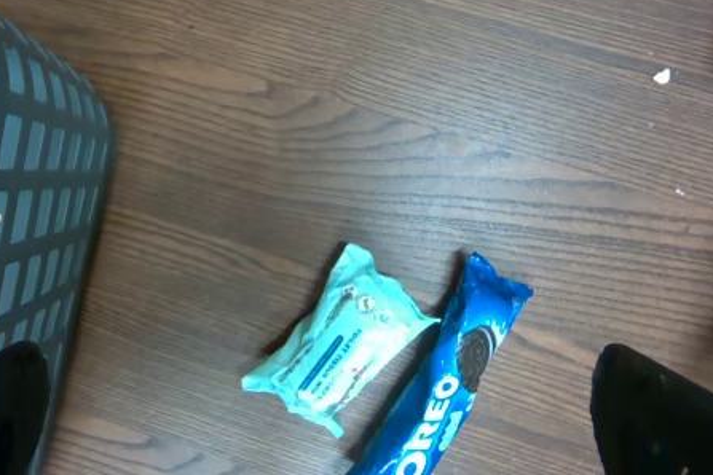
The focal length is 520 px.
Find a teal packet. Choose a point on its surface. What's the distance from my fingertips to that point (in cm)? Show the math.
Where the fingertips would meet: at (308, 373), depth ≈ 9.5 cm
Teal packet: at (366, 321), depth ≈ 35.7 cm
Ahead = object depth - fingertip depth = 35.7 - 9.5 = 26.2 cm
Right of the fingertips ≈ 3.7 cm
Down from the fingertips ≈ 5.7 cm
Distance = sqrt(ahead^2 + right^2 + down^2) = sqrt(26.2^2 + 3.7^2 + 5.7^2) = 27.1 cm
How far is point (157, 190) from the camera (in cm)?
39.5
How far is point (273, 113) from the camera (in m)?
0.392
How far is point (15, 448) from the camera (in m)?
0.084
